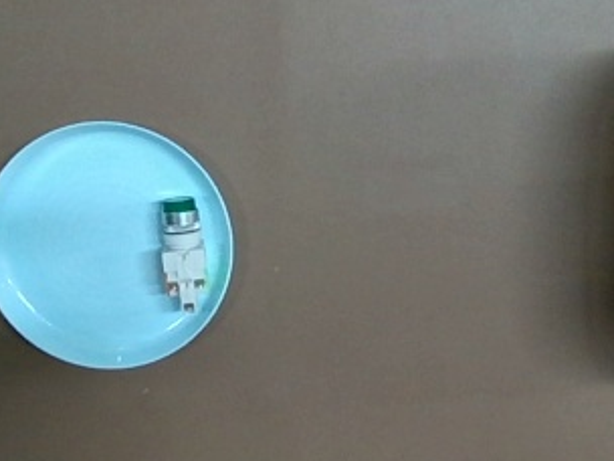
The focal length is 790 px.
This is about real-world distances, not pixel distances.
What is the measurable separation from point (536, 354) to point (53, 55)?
0.427m

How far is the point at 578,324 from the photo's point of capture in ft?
2.029

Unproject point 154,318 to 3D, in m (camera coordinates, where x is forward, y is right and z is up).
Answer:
(0.583, -0.115, -0.066)

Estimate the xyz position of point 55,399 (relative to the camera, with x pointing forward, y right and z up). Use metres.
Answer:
(0.596, -0.196, -0.131)

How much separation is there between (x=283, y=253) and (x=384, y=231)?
0.253 feet

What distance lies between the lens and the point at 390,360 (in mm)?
613

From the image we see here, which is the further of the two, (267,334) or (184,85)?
(267,334)

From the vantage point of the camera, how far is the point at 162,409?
0.605 metres

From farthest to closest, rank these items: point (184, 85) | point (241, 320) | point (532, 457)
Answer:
point (532, 457) → point (241, 320) → point (184, 85)

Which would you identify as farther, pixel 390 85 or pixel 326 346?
pixel 326 346

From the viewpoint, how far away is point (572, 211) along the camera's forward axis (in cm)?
59.9

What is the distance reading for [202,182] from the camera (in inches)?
22.13

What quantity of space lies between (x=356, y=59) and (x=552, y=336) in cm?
26.1

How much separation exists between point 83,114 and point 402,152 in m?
0.234

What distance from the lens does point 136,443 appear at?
60.9 cm

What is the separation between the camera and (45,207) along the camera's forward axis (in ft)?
1.839

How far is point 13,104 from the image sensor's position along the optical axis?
0.548 meters

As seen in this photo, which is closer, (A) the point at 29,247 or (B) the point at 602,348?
(A) the point at 29,247

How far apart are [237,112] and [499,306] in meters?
0.248

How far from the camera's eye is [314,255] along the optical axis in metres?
0.591

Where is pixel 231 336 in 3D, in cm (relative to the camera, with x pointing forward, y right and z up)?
(59.8, -5.9, -8.1)

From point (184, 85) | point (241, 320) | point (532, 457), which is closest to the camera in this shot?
point (184, 85)

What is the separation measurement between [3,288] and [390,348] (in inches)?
11.65
